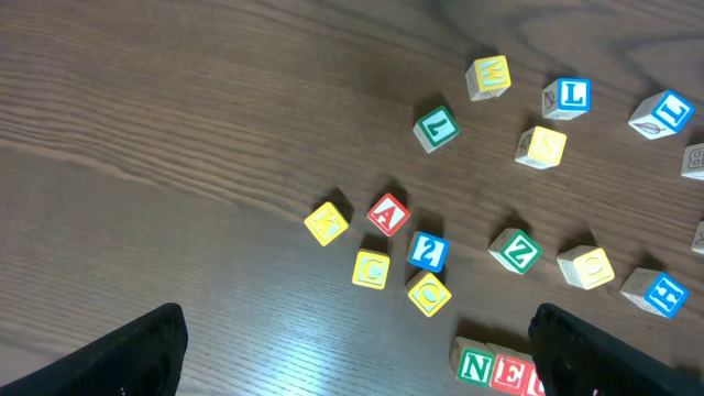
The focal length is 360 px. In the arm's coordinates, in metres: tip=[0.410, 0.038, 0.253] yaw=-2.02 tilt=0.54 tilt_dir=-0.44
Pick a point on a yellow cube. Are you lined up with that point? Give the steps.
Yellow cube: pixel (326, 223)
Going straight down, the gripper lands at: (354, 255)
Error right in the picture ≈ -0.026 m
Error up in the picture ≈ 0.030 m
Picture right, in the arm's axes = (cos(yaw), sin(yaw)) = (cos(-2.02), sin(-2.02)) = (-0.434, -0.901)
Picture up, in the arm's axes = (-sin(yaw), cos(yaw)) = (0.901, -0.434)
Move = error right × picture right + error up × picture up = -0.026 × (-0.434, -0.901) + 0.030 × (0.901, -0.434) = (0.038, 0.010) m
Goal = tip + move = (0.410, 0.038) + (0.038, 0.010) = (0.448, 0.048) m
Distance to move = √(0.038² + 0.010²) = 0.039 m
Lined up (within 0.02 m)? 0.039 ≥ 0.02, so no
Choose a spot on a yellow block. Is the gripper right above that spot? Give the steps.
Yellow block: pixel (372, 262)
Going straight down, the gripper lands at: (354, 255)
Error right in the picture ≈ 0.016 m
Error up in the picture ≈ -0.004 m
Picture right, in the arm's axes = (cos(yaw), sin(yaw)) = (cos(-2.02), sin(-2.02)) = (-0.434, -0.901)
Picture up, in the arm's axes = (-sin(yaw), cos(yaw)) = (0.901, -0.434)
Move = error right × picture right + error up × picture up = 0.016 × (-0.434, -0.901) + (-0.004) × (0.901, -0.434) = (-0.011, -0.013) m
Goal = tip + move = (0.410, 0.038) + (-0.011, -0.013) = (0.399, 0.025) m
Distance to move = √((-0.011)² + (-0.013)²) = 0.017 m
Lined up (within 0.02 m)? 0.017 < 0.02, so yes
